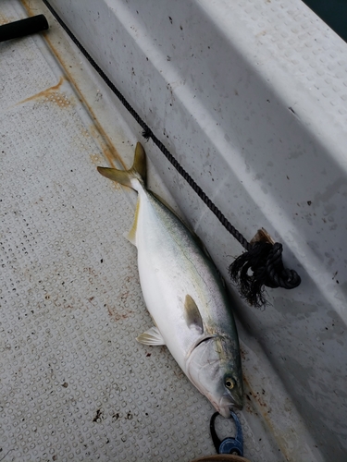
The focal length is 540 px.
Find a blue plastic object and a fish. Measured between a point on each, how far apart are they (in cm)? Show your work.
Blue plastic object: pixel (229, 441), depth ≈ 108.6 cm
Fish: pixel (182, 295), depth ≈ 114.1 cm
Offset across the image ≈ 30.1 cm
Depth offset = 114.1 - 108.6 = 5.5 cm
Total distance = √(offset across the image² + depth offset²) = √(30.1² + 5.5²) = 30.6 cm
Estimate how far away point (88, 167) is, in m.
1.36
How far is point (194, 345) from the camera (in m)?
1.10
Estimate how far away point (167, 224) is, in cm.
122.4
